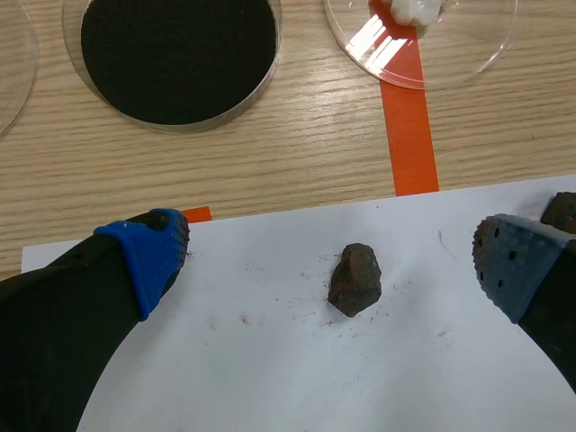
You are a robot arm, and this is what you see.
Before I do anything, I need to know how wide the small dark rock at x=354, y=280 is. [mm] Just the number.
21
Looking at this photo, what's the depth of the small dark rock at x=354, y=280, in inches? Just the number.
5.3
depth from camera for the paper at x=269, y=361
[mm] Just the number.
153
